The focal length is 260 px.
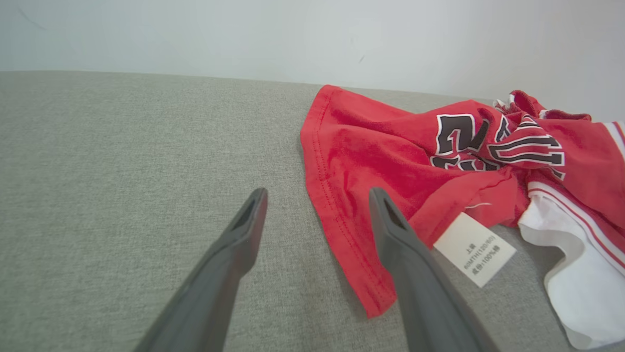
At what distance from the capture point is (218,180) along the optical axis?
18.2 cm

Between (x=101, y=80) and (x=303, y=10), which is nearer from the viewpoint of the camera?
(x=101, y=80)

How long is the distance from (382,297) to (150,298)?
11.6 cm

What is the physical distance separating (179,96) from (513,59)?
2.450ft

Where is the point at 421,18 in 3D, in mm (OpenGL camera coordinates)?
(216, 312, -491)

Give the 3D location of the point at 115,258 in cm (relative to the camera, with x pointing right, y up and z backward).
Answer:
(-10.4, -4.4, -13.4)

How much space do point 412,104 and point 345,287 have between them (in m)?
0.30

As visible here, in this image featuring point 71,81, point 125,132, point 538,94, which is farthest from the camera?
point 538,94

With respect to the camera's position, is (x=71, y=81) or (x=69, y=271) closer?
(x=69, y=271)

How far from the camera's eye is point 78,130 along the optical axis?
197 mm

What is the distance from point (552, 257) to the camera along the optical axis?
0.637 feet

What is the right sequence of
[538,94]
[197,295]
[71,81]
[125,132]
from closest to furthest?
[197,295] < [125,132] < [71,81] < [538,94]

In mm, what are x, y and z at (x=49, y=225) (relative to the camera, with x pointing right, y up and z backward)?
(-148, -28, -139)

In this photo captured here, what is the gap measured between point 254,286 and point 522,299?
174 millimetres

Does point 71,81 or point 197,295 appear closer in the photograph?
point 197,295

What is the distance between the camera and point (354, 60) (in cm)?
51.7

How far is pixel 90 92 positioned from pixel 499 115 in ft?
1.25

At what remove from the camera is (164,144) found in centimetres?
20.0

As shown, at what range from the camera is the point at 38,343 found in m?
0.10

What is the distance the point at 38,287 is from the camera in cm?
11.8

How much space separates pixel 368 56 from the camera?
51.9 centimetres

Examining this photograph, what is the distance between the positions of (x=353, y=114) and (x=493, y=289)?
0.563 feet

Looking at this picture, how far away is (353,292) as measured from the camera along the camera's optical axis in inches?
5.76
